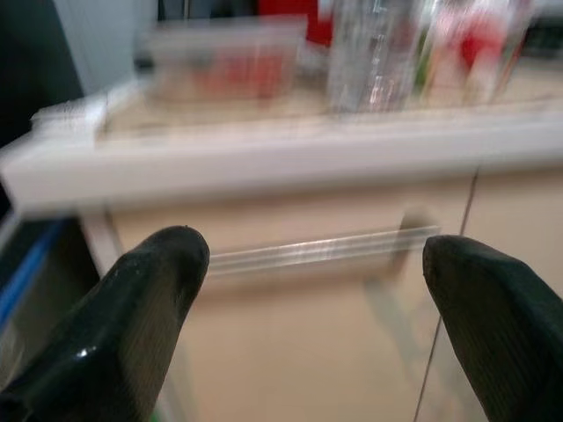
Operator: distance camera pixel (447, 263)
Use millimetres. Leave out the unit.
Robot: 88
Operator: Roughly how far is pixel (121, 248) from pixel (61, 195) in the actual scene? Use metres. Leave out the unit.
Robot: 0.062
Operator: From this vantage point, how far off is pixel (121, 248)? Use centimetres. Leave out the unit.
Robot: 28.1
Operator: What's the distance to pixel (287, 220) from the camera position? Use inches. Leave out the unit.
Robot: 11.2
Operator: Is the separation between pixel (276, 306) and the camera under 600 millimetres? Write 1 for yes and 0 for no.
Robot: 1
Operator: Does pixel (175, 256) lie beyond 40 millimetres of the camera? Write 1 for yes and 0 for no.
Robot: 1
